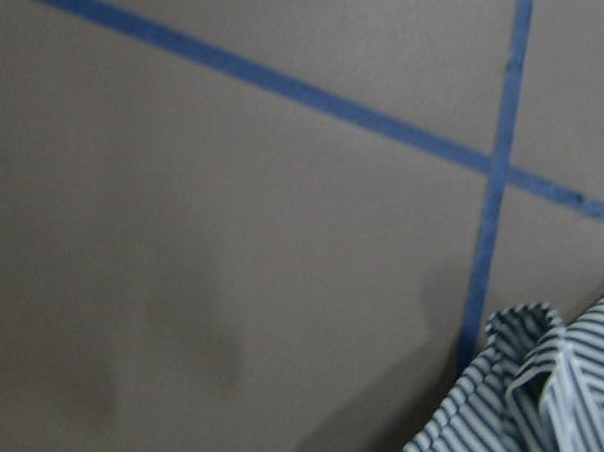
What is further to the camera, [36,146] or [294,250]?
[294,250]

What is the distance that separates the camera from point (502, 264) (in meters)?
0.279

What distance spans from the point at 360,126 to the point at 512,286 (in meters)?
0.104

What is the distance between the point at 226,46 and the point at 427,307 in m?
0.139

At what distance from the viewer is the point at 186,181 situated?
228 mm

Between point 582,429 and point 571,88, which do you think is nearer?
point 582,429

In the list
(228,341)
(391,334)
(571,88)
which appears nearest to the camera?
(228,341)

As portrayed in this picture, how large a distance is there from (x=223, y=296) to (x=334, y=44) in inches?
4.61

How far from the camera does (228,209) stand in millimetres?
233

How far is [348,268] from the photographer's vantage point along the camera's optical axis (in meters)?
0.250

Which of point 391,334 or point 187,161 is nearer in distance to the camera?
point 187,161

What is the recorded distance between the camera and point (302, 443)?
0.772 feet

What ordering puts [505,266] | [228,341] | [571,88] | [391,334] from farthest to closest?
[571,88], [505,266], [391,334], [228,341]

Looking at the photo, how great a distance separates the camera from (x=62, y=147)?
0.214 metres

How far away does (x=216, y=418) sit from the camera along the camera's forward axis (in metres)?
0.224

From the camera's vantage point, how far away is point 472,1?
286 mm

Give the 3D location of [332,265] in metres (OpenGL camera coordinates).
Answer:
(0.013, -0.017, -0.248)

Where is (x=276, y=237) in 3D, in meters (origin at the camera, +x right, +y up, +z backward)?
(-0.010, -0.005, -0.239)

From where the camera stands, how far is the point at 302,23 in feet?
0.832

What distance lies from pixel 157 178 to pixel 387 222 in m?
0.099

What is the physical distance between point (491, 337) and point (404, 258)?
5.5 centimetres

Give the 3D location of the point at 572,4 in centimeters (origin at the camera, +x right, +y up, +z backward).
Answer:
(13.5, 11.1, -30.6)

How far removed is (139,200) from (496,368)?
17.0cm
